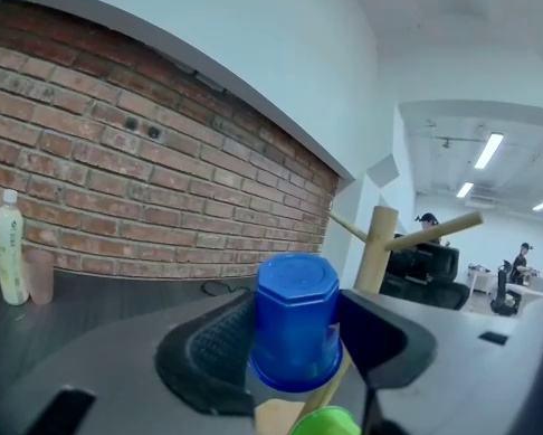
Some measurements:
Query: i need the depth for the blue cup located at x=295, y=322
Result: It's about 9.5 cm away.
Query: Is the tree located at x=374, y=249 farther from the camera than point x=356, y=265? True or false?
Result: false
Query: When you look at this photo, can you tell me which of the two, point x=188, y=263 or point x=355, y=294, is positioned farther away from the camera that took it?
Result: Point x=188, y=263 is deeper.
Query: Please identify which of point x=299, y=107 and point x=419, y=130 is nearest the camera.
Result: It's point x=299, y=107.
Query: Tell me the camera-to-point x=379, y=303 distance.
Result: Approximately 7.8 cm.
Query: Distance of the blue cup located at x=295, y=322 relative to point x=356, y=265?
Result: I get 122.1 cm.
